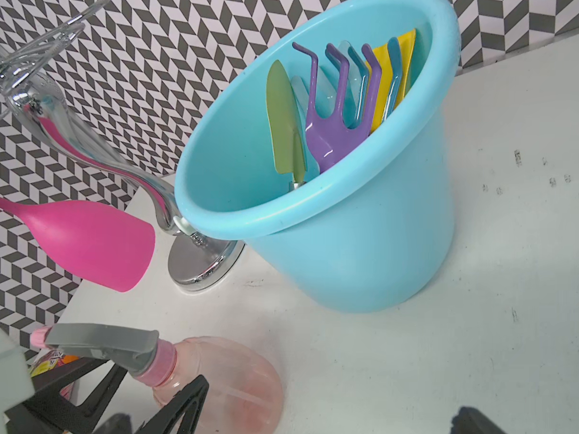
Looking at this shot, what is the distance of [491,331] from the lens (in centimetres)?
25.1

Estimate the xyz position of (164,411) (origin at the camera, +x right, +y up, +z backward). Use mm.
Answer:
(-83, -121, -200)

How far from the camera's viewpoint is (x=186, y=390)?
213 mm

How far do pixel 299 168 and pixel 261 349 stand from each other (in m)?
0.181

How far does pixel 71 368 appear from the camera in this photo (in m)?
0.214

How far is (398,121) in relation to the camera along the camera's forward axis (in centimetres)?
15.9

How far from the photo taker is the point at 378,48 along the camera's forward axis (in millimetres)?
273

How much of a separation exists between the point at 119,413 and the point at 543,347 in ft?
0.890

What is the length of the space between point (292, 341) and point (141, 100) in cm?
55.3

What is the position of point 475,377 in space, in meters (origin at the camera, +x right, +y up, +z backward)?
(0.136, -0.111, -0.238)

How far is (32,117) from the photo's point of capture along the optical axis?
1.024 feet

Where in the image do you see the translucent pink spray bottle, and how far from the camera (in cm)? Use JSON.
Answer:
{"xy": [227, 401], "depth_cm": 26.2}

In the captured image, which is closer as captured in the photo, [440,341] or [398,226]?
[398,226]

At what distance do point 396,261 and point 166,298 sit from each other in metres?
0.354

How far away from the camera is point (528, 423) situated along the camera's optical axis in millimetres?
210

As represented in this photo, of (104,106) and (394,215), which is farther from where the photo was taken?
(104,106)

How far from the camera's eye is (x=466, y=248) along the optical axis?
300 millimetres

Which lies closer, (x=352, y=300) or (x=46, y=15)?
(x=352, y=300)
